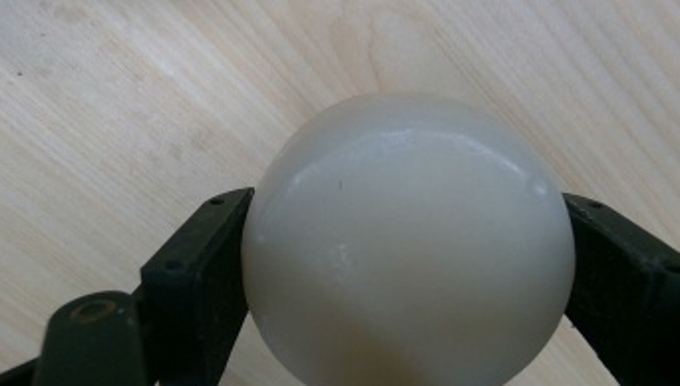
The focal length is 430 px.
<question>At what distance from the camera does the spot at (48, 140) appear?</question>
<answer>The camera is 16.2 cm from the spot at (48, 140).</answer>
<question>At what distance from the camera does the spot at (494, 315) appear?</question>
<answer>The camera is 7.8 cm from the spot at (494, 315).</answer>
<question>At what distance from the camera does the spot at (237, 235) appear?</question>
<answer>The camera is 8.6 cm from the spot at (237, 235).</answer>
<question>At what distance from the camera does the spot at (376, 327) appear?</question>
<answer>The camera is 8.0 cm from the spot at (376, 327).</answer>
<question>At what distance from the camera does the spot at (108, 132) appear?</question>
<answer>The camera is 16.2 cm from the spot at (108, 132).</answer>
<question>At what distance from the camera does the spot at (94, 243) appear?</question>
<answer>The camera is 17.5 cm from the spot at (94, 243).</answer>
